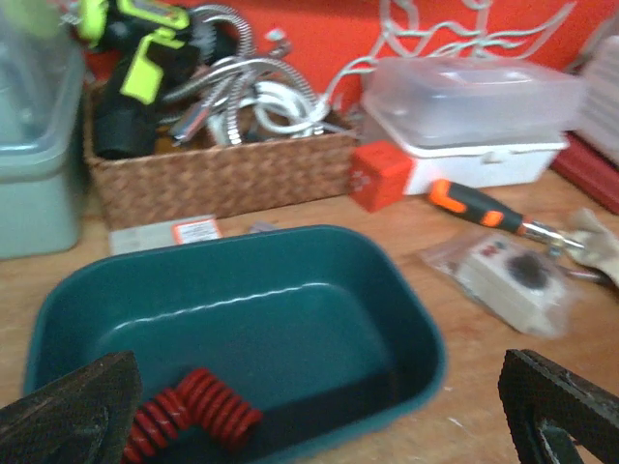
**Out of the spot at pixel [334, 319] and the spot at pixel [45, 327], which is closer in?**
spot at pixel [45, 327]

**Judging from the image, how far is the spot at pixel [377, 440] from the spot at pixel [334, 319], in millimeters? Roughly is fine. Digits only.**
100

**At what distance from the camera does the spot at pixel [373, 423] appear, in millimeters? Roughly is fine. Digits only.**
206

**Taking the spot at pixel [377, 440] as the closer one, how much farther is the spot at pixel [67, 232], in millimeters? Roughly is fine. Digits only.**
61

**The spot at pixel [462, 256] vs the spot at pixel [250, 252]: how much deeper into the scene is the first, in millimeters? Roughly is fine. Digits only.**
66

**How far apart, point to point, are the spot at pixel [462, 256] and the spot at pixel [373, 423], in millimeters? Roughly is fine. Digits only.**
217

